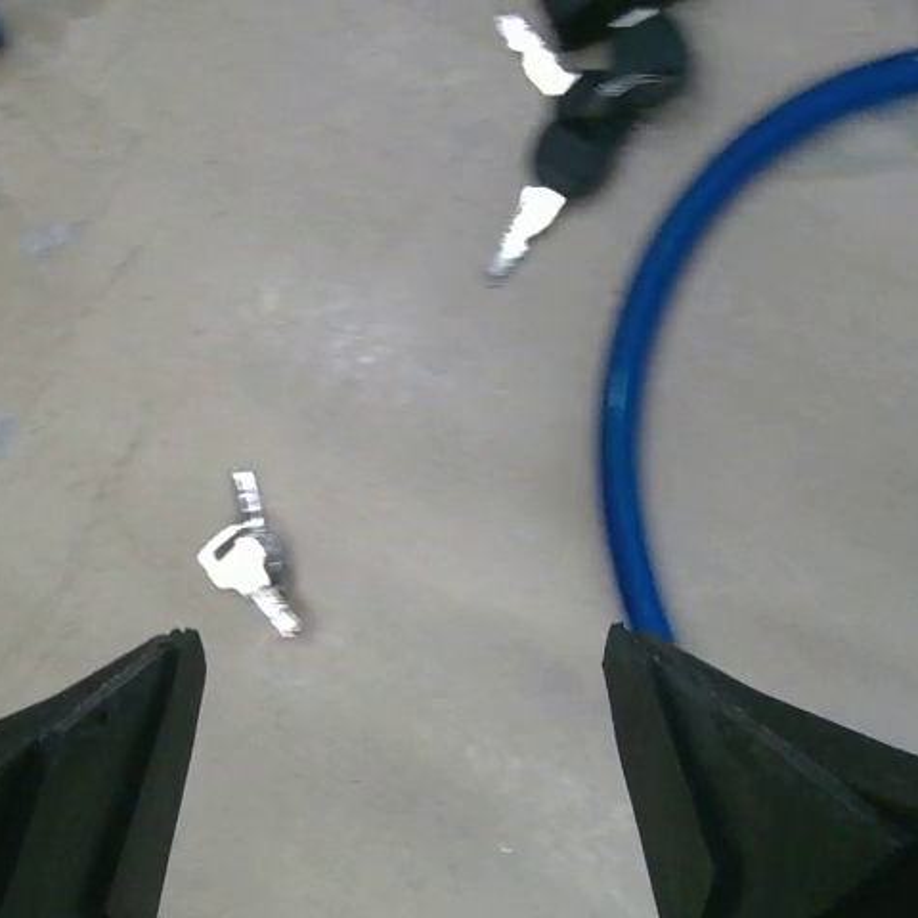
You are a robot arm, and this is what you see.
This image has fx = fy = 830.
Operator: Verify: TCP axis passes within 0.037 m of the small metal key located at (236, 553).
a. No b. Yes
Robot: a
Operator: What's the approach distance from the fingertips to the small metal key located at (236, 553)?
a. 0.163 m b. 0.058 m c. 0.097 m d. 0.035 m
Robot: c
